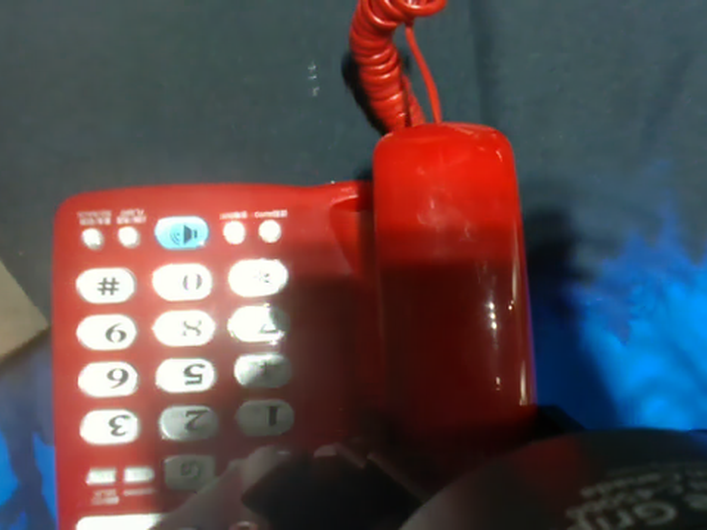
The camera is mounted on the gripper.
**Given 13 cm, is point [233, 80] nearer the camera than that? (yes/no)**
no

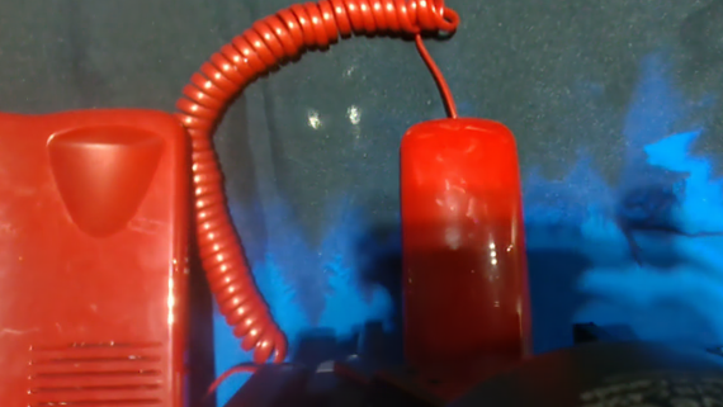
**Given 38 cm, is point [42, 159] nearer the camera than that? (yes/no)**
yes

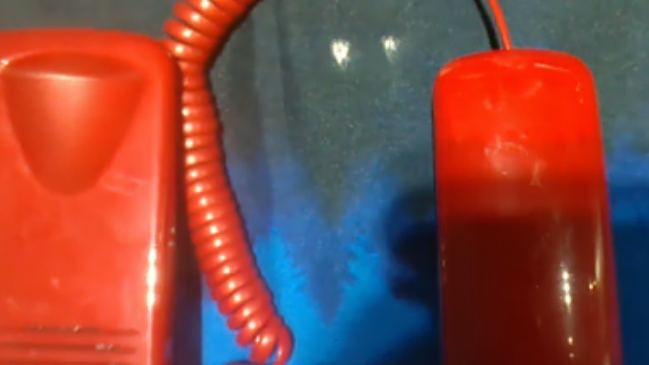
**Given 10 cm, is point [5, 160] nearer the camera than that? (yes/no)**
no

